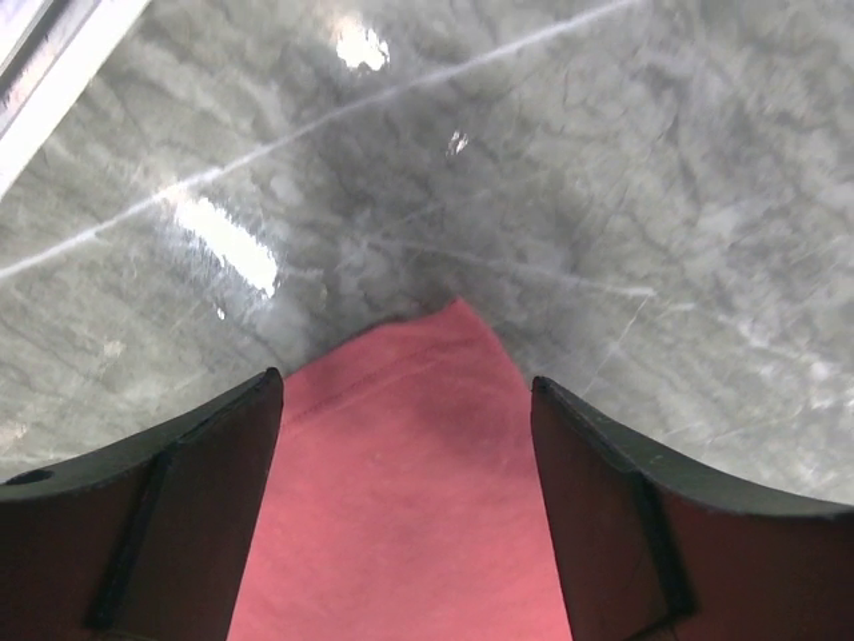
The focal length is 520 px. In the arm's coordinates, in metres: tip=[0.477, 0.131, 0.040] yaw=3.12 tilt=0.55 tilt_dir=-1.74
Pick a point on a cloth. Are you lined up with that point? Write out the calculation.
Cloth: pixel (402, 530)
Where the gripper would land: (401, 353)
Offset right in the picture: about 0.000 m
Offset up in the picture: about -0.074 m
Picture right, in the arm's axes = (cos(yaw), sin(yaw)) = (cos(3.12), sin(3.12)) = (-1.000, 0.022)
Picture up, in the arm's axes = (-sin(yaw), cos(yaw)) = (-0.022, -1.000)
Move = offset right * picture right + offset up * picture up = 0.000 * (-1.000, 0.022) + (-0.074) * (-0.022, -1.000) = (0.002, 0.074) m
Target = tip + move = (0.477, 0.131) + (0.002, 0.074) = (0.479, 0.205) m
Distance to move = sqrt(0.002^2 + 0.074^2) = 0.074 m
Lined up (within 0.02 m)? 0.074 >= 0.02, so no
